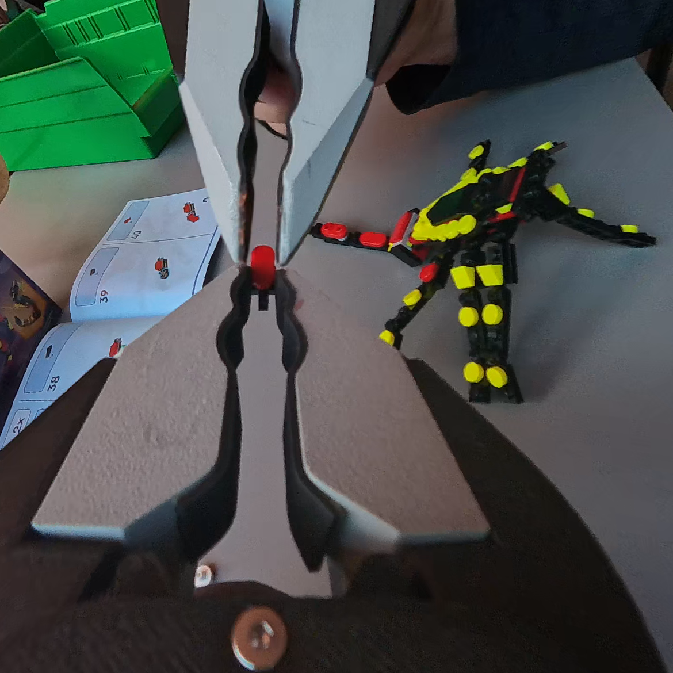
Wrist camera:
The photo places the grey table at 610,449 at a depth of 18.7 cm.
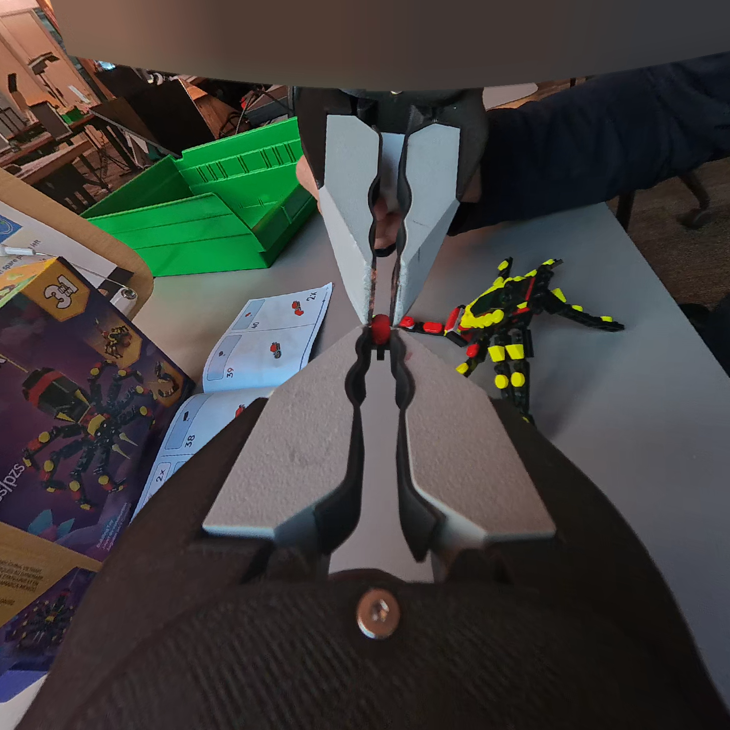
The photo places the open instruction booklet at 261,343 at a depth of 33.6 cm.
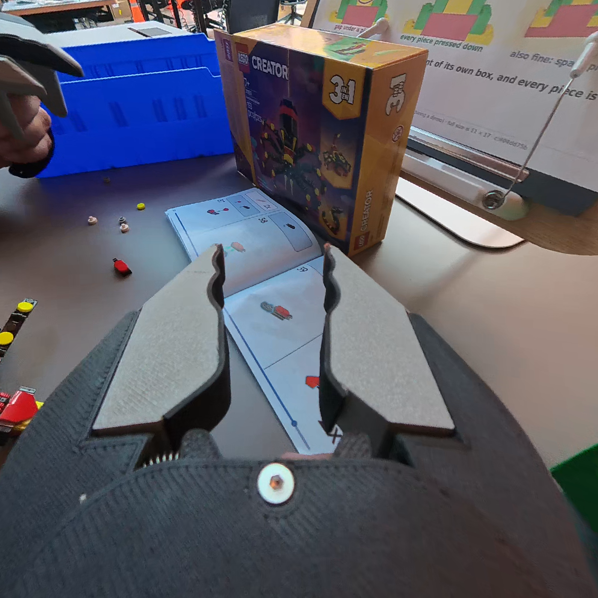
The photo places the point at 475,216 at a depth of 29.3 cm.
